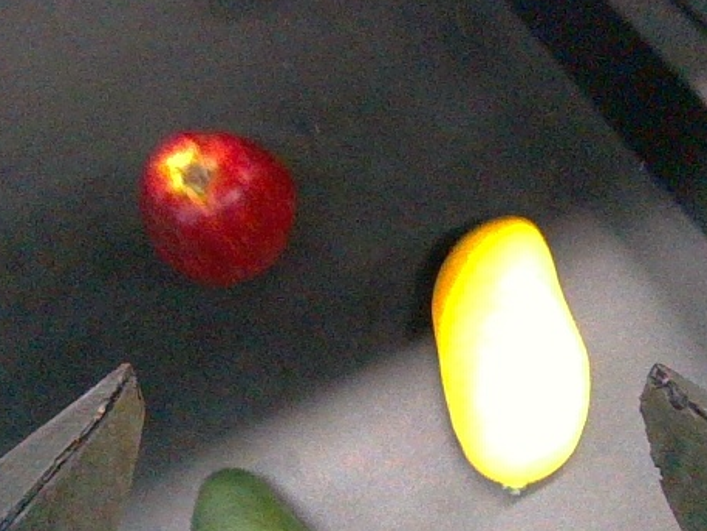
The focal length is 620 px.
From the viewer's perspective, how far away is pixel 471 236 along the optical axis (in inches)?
12.07

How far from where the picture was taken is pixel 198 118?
1.217ft

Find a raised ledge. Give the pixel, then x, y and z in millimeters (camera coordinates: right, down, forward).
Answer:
[700, 67], at (157, -90, 280)

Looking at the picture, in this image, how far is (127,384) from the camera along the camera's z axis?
0.305 feet

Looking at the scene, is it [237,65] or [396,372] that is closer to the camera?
[396,372]

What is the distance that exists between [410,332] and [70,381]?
0.589 ft

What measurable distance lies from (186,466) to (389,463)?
0.321ft

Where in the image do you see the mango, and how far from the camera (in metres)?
[511, 347], 0.266 metres

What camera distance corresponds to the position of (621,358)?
0.994 ft

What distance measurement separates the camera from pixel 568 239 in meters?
0.33

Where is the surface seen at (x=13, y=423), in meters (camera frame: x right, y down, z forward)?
(-0.177, 0.082, 0.314)

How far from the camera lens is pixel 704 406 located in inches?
3.50

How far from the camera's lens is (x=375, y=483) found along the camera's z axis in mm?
289

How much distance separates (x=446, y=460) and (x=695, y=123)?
0.636 feet

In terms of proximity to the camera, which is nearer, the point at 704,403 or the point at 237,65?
the point at 704,403

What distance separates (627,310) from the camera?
0.31 m

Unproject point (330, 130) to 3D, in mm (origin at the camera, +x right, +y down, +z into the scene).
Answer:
(-14, -79, 361)

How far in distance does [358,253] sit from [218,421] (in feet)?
0.37

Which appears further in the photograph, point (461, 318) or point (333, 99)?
point (333, 99)
